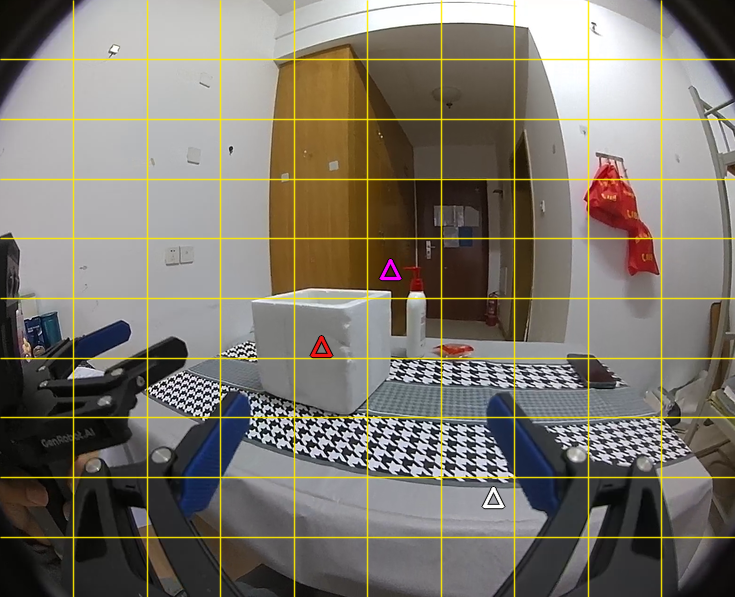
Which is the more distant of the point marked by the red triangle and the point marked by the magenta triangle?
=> the point marked by the magenta triangle
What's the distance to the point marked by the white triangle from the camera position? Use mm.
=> ~212 millimetres
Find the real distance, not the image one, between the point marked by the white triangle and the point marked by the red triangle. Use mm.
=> ~287 millimetres
